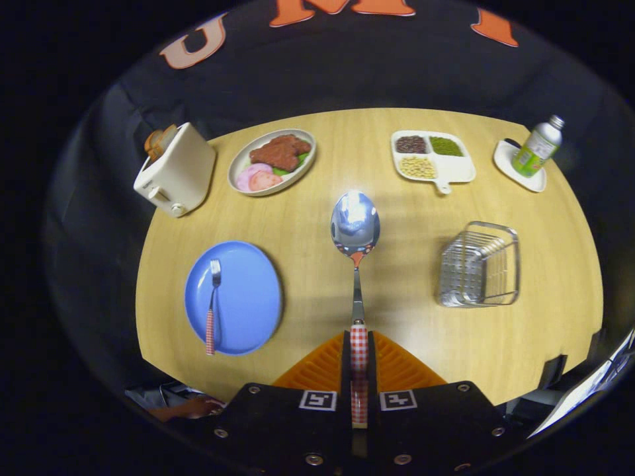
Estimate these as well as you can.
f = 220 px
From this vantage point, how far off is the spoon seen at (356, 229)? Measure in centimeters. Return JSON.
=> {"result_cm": 20.2}
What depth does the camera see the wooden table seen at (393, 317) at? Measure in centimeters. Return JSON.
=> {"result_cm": 27.1}
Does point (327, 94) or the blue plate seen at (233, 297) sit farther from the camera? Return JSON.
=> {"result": "point (327, 94)"}
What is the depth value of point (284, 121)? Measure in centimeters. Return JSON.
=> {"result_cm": 54.5}
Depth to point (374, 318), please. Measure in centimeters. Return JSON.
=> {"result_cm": 27.8}
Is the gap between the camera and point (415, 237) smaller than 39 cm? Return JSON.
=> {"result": true}
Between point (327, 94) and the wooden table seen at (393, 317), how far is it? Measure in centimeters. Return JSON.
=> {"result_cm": 67.6}
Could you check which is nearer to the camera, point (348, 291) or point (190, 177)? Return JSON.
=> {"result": "point (348, 291)"}
